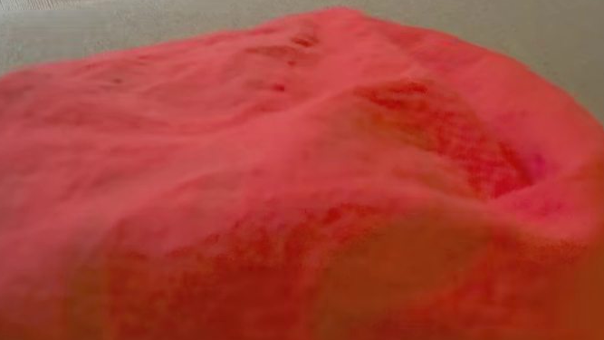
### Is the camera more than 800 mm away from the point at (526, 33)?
no

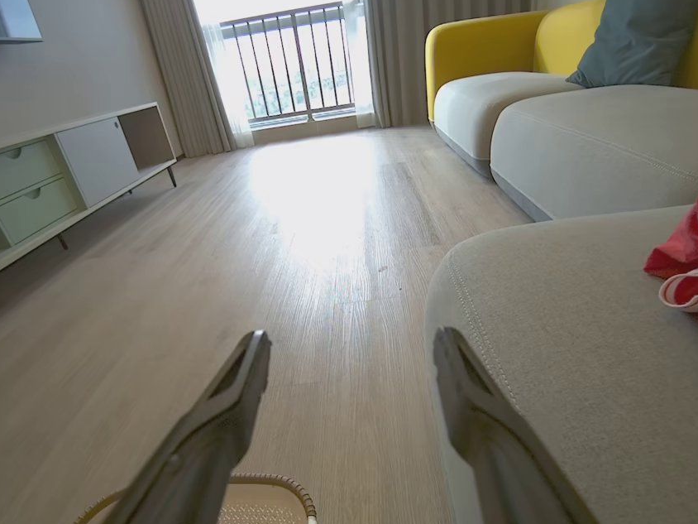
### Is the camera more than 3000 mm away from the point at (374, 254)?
no

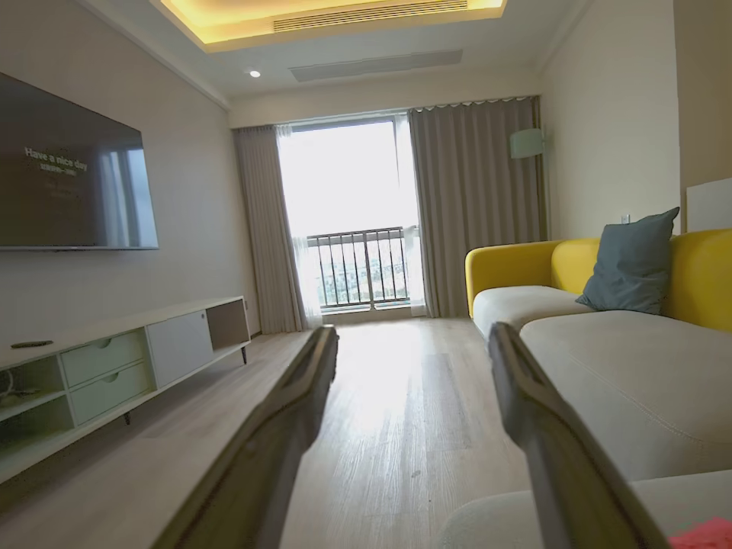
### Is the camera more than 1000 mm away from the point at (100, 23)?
yes

